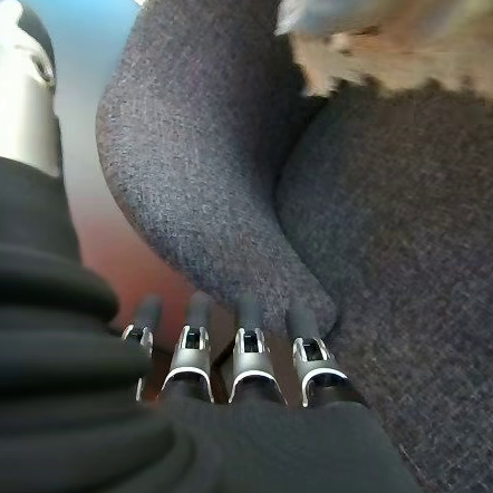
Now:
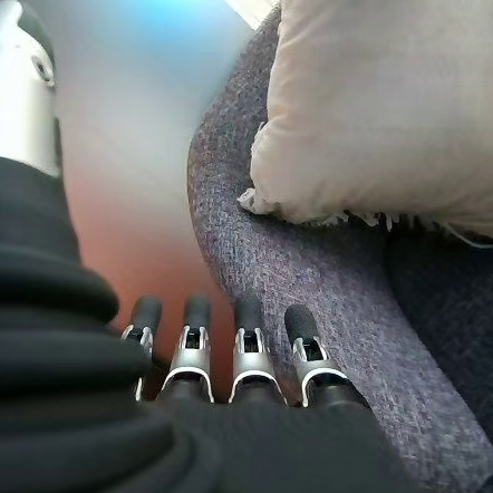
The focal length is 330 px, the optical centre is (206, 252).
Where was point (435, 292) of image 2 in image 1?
[304, 215]
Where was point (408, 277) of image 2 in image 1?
[289, 208]
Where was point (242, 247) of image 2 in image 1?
[150, 195]
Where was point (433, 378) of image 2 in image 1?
[295, 267]
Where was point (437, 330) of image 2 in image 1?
[305, 240]
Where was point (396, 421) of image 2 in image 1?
[264, 293]
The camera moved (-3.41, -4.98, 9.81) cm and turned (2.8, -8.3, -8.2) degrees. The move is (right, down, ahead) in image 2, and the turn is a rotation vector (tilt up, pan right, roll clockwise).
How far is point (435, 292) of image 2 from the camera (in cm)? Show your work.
Same point in image 1: (304, 215)
Lens distortion: small
Corrected for the turn = (304, 215) rotated by (-2.8, 8.3, 8.2) degrees = (362, 248)
Disparity in x = 362 - 435 = -73 px
Pixels from centre = 362 - 206 = 156 px
Depth = (focal length * move right - pixels from centre * move ahead) / disparity = (330 * (-3.41) - 156 * 9.81) / (-73) = (-1125.3 - 1530.36) / (-73) = -2655.66 / (-73) = 36.4 cm
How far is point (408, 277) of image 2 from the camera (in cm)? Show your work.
Same point in image 1: (289, 208)
Lens distortion: small
Corrected for the turn = (289, 208) rotated by (-2.8, 8.3, 8.2) degrees = (346, 239)
Disparity in x = 346 - 408 = -62 px
Pixels from centre = 346 - 206 = 140 px
Depth = (focal length * move right - pixels from centre * move ahead) / disparity = (330 * (-3.41) - 140 * 9.81) / (-62) = (-1125.3 - 1373.4) / (-62) = -2498.7 / (-62) = 40.3 cm
